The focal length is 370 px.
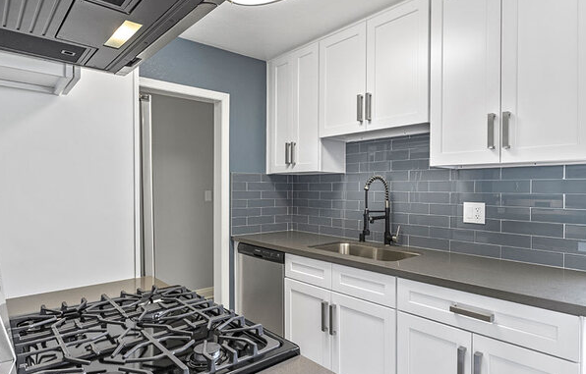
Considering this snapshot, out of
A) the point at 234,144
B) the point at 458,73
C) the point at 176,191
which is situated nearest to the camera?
the point at 458,73

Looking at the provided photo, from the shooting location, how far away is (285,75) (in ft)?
9.99

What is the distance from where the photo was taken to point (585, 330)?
131cm

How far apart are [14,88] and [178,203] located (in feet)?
9.27

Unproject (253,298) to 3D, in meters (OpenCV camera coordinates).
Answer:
(-0.31, 0.86, 2.84)

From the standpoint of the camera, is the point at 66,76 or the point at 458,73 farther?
the point at 458,73

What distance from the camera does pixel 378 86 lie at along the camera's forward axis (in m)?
2.34

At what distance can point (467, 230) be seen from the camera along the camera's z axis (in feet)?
7.21

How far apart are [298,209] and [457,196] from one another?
1.47 meters

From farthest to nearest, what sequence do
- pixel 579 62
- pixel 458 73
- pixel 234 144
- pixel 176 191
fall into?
1. pixel 176 191
2. pixel 234 144
3. pixel 458 73
4. pixel 579 62

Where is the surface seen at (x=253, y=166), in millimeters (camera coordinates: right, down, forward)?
(-340, -175, 3170)

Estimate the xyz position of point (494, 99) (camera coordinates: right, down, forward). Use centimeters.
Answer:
(97, -42, 180)

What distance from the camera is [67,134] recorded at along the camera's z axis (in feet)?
5.39

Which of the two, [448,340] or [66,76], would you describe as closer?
[66,76]

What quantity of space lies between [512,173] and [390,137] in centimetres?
83

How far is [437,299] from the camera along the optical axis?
5.55ft

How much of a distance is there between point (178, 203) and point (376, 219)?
2.55 meters

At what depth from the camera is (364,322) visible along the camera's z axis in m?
2.02

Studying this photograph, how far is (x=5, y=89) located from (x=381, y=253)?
7.19 ft

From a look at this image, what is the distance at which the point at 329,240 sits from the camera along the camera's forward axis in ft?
9.34

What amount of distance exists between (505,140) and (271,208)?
78.1 inches

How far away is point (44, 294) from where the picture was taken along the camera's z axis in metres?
1.51

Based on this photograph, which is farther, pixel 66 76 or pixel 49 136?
pixel 49 136
